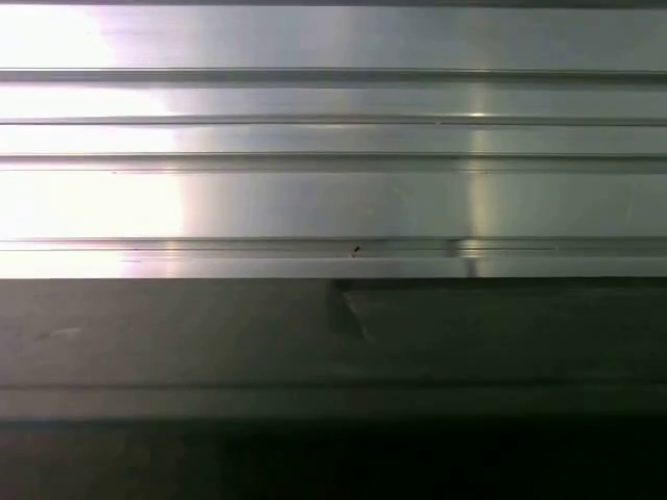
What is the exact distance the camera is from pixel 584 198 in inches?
8.95

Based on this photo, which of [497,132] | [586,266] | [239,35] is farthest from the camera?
[586,266]

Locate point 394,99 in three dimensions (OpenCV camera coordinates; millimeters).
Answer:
(30, -75, 198)

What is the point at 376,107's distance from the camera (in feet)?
0.65

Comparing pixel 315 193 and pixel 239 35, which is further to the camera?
pixel 315 193

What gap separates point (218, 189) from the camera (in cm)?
21.3

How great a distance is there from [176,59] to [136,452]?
0.18 metres

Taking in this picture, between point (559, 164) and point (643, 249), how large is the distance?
0.08m

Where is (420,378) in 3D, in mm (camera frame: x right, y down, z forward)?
(44, 61, 205)

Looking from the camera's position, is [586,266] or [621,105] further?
[586,266]

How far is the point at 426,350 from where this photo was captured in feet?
0.71

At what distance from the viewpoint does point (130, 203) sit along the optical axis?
21.4 cm

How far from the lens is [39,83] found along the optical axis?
19.1 centimetres

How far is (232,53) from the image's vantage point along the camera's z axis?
0.616 feet

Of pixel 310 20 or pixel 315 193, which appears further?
pixel 315 193

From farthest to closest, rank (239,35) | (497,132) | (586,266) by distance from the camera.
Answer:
(586,266)
(497,132)
(239,35)

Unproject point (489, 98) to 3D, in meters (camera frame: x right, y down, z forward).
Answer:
(0.076, -0.076, 0.199)

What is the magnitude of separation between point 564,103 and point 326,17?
12.1 centimetres

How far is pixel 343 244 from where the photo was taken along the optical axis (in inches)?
9.20

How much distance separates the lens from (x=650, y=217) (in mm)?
230

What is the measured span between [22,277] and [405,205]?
0.22 meters

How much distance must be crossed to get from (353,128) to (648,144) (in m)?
0.15

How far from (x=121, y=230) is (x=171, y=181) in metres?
0.04
